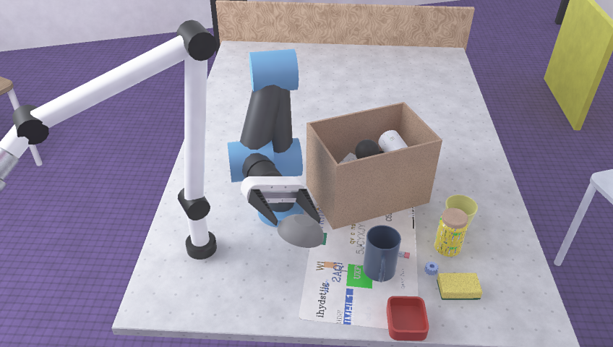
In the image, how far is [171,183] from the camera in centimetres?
157.8

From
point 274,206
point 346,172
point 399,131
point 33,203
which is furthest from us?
point 33,203

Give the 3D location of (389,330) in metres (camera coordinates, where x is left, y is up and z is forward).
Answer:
(-0.184, -0.348, 1.184)

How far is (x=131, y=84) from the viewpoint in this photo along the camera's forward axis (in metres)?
1.055

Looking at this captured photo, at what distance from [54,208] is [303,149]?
4.432 feet

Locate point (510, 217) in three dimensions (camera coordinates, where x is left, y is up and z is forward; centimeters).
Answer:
(-56.6, -12.3, 147.8)

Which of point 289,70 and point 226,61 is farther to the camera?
point 226,61

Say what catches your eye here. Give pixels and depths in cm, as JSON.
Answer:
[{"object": "jar", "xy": [451, 232], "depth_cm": 130.5}, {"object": "bowl", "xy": [301, 230], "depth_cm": 104.6}, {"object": "sponge", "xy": [459, 286], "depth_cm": 125.7}, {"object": "ball", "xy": [366, 149], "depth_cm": 141.1}]

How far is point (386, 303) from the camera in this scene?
1.250 m

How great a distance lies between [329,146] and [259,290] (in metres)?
0.463

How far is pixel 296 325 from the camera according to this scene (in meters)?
1.205

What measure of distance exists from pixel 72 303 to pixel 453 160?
58.55 inches

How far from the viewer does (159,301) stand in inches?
49.30

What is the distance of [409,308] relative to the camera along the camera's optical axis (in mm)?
1238

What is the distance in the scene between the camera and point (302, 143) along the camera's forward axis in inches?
68.44

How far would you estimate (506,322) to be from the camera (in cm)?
121.5

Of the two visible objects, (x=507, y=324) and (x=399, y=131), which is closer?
(x=507, y=324)

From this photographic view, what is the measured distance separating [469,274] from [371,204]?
0.307 metres
